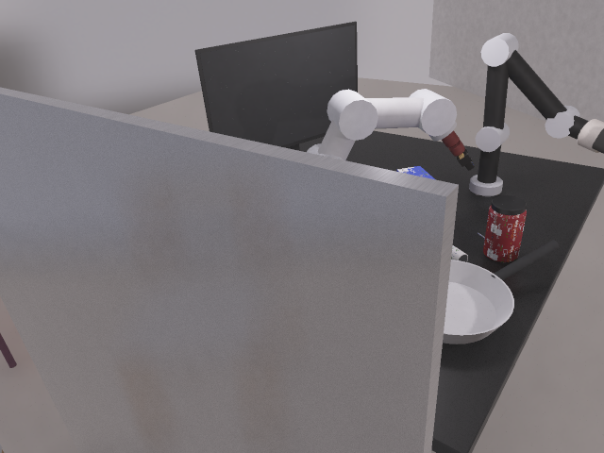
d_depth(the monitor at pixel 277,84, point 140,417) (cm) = 41
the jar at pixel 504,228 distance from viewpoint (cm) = 104
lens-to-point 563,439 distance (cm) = 154
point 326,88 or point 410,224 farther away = point 326,88
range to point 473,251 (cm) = 114
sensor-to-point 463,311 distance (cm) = 95
